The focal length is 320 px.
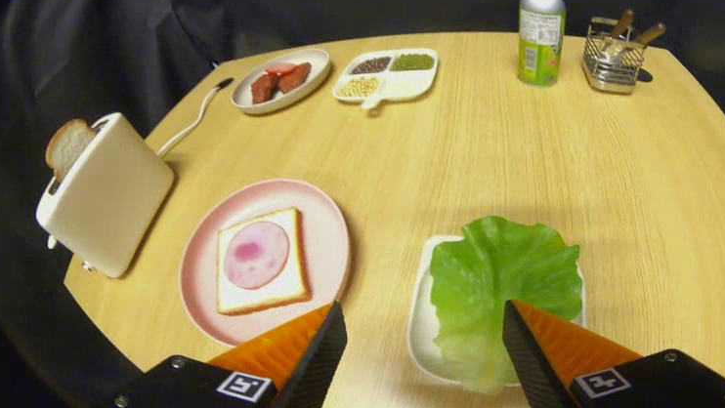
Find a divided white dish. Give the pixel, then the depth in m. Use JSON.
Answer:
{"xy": [386, 75], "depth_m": 0.457}

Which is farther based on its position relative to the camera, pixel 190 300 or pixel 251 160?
pixel 251 160

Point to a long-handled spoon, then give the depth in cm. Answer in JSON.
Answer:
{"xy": [192, 119], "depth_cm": 60.5}

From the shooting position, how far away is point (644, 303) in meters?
0.178

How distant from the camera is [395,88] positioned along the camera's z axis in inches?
17.00

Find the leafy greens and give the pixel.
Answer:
(503,283)

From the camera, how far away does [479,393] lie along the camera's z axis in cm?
19.0

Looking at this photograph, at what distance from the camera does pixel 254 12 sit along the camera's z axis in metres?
0.784

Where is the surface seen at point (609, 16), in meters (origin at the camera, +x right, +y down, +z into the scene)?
(0.477, -0.437, 0.390)

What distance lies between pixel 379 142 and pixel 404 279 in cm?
20.1

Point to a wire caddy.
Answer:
[614,59]

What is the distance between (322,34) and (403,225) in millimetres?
739

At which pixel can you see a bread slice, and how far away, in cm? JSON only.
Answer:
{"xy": [262, 263], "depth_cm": 29.7}

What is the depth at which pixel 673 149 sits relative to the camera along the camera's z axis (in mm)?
239

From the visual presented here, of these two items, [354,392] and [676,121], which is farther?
[676,121]

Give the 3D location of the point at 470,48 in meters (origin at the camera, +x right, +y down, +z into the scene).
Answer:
(0.181, -0.317, 0.481)

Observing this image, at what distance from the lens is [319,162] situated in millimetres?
397

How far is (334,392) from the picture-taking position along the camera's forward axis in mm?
223

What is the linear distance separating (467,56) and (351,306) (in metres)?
0.472

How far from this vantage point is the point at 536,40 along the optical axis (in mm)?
304

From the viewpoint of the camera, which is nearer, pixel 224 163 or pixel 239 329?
pixel 239 329

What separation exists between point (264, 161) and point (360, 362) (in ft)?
1.046
